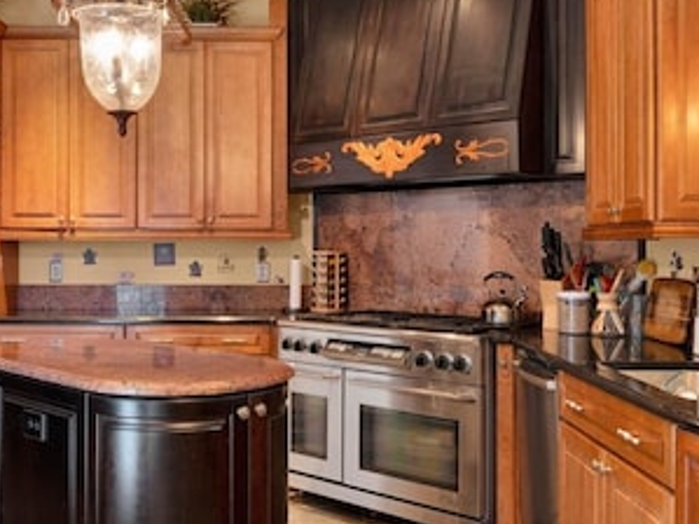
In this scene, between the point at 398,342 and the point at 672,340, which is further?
the point at 398,342

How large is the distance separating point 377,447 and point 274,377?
1.64 metres

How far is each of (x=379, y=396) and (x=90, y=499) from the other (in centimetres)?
182

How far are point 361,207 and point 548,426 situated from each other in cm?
220

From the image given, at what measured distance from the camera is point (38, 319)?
4.86m

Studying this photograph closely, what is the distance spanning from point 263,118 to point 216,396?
111 inches

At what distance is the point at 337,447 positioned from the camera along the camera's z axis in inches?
171

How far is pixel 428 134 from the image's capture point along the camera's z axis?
4.35 m

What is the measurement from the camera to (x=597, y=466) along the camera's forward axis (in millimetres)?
2697

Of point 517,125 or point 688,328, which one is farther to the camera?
point 517,125

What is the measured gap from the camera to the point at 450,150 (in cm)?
426

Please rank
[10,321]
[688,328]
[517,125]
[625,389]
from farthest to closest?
1. [10,321]
2. [517,125]
3. [688,328]
4. [625,389]

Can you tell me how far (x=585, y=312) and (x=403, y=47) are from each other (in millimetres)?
1694

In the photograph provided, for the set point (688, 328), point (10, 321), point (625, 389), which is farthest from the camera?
point (10, 321)

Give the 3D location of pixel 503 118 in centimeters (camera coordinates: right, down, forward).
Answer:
(71, -66, 404)

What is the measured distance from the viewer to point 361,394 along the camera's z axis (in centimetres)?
424

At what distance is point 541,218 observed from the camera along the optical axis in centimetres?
443

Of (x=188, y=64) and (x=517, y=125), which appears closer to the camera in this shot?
(x=517, y=125)

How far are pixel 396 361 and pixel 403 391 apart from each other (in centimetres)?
14

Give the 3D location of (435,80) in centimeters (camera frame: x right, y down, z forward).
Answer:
(43, -90, 436)

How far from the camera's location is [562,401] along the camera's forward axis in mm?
3084

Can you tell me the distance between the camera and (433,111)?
4351 millimetres

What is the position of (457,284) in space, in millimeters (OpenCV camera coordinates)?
(581, 121, 4760)
